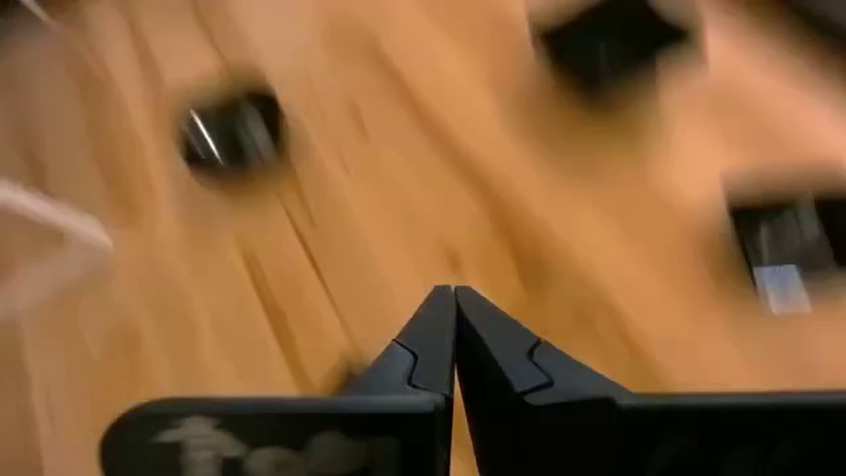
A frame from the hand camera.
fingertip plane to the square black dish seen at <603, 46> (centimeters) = 24.0
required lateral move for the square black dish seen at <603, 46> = right
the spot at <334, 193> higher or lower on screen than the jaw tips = higher
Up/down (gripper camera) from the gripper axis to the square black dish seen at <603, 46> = up
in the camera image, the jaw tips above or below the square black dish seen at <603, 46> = below
